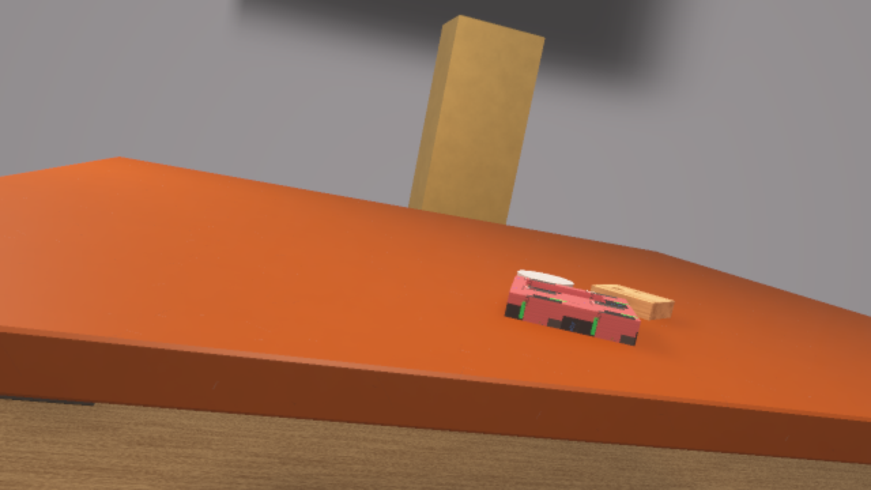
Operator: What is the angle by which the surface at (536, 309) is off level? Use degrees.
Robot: roughly 90 degrees
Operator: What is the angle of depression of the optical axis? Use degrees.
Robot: roughly 7 degrees
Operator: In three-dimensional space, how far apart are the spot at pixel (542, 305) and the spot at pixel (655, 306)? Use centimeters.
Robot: roughly 16.8 centimeters
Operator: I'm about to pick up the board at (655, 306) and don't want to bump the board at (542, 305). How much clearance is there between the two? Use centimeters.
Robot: roughly 4.4 centimeters
